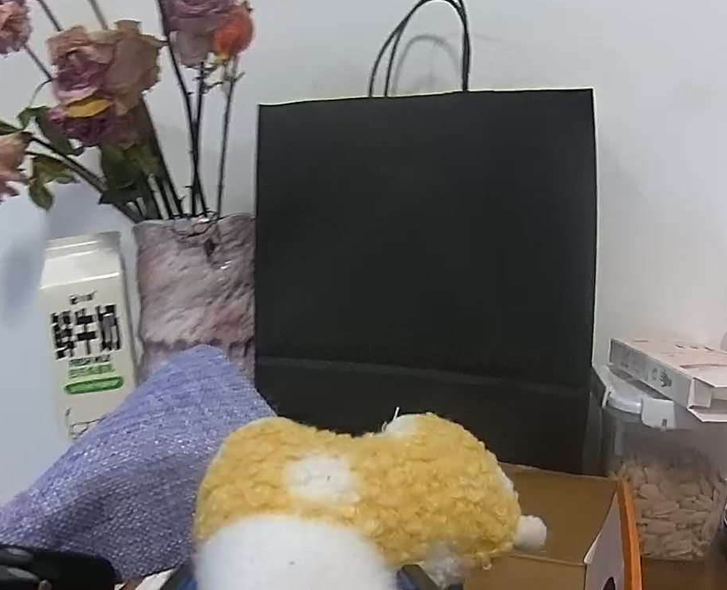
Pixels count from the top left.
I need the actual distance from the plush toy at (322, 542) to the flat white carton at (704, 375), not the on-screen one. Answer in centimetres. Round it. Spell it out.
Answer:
Thirty centimetres.
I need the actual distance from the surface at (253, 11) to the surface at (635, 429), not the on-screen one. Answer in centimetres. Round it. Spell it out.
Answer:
Fifty centimetres.
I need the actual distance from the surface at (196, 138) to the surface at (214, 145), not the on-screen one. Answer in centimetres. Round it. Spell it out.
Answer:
Fourteen centimetres.
